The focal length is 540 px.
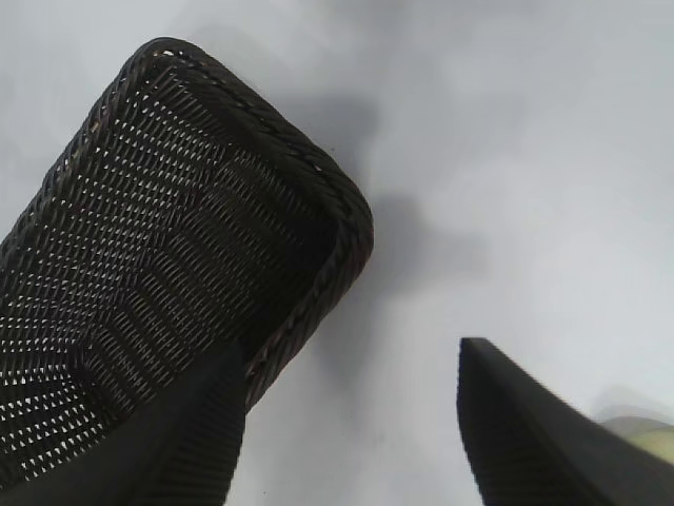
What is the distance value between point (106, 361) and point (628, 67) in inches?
15.39

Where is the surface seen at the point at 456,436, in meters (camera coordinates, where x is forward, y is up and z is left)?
(0.311, -0.112, -0.066)

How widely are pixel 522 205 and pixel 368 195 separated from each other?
97 mm

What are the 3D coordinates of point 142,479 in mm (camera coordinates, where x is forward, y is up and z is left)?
(75, -33, 27)

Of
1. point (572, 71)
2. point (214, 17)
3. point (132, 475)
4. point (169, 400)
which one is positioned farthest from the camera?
point (214, 17)

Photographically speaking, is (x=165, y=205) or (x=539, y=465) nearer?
(x=539, y=465)

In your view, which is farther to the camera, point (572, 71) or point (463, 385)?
point (572, 71)

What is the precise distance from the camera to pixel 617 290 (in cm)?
29.6

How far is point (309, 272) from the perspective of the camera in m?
0.353

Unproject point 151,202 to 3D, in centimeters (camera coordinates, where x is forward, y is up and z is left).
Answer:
(38.0, 2.6, 13.3)

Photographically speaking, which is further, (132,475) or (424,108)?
(424,108)

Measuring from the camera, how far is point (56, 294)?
359 millimetres

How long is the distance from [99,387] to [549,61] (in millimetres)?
373

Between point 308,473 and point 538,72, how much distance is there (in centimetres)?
28.6

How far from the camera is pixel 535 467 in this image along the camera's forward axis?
7.9 cm

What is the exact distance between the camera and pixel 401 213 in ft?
1.140

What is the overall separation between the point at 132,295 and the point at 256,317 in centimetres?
10.4

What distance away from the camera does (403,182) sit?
351 millimetres

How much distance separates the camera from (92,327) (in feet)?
1.255

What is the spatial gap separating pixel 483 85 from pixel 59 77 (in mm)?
374

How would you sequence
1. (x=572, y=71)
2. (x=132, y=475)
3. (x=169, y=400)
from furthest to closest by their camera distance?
(x=572, y=71) → (x=169, y=400) → (x=132, y=475)

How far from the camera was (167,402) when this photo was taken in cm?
9.1

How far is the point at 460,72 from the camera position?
0.353 meters
